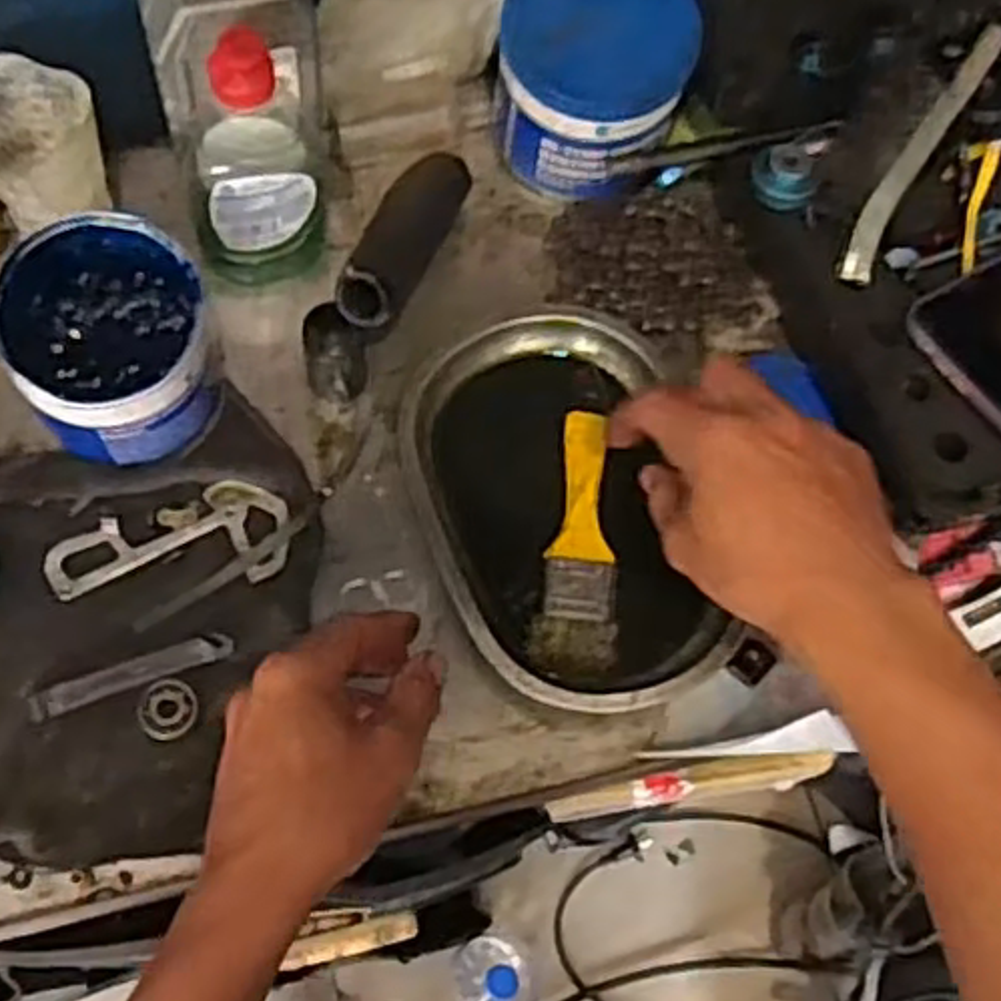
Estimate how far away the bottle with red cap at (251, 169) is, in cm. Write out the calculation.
Opposite edges: (239, 23), (268, 281)
True span ≈ 13.3 cm
Span in the image = √((268 − 239)² + (281 − 23)²) = 260 px
Focal length ≈ 1190 px
Distance = focal length × true span ÷ span in the image = 1190 × 13.3 ÷ 260 = 60.9 cm
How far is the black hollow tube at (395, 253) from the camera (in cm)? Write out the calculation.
Opposite edges: (456, 155), (353, 325)
True span ≈ 10.7 cm
Span in the image = √((456 − 353)² + (325 − 155)²) = 199 px
Distance = focal length × true span ÷ span in the image = 1190 × 10.7 ÷ 199 = 64.0 cm
